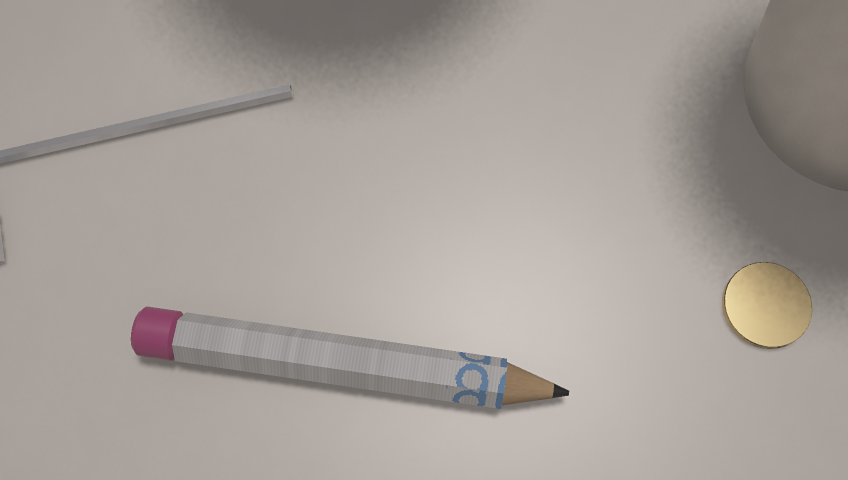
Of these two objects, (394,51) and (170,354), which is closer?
(170,354)

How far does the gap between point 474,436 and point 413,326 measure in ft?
0.088

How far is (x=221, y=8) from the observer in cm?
22.3

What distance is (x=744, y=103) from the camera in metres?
0.214

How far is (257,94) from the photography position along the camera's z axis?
213 mm

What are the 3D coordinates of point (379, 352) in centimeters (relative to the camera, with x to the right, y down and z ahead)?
(-0.9, 2.3, 18.9)

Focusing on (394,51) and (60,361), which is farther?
(394,51)

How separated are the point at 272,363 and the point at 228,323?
0.043 ft

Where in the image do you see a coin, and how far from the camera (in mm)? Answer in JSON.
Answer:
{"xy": [767, 305], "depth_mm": 199}

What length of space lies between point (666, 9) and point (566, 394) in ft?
0.319

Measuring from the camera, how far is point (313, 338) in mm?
190

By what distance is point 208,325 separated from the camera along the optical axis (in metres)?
0.191

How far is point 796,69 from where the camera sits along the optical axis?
0.180 metres

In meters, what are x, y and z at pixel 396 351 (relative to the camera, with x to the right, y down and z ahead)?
(-0.006, 0.023, 0.189)

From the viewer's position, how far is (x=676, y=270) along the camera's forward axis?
0.203 m

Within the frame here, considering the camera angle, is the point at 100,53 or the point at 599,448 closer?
the point at 599,448

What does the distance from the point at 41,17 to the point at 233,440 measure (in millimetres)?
113

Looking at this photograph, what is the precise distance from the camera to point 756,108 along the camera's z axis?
207 millimetres
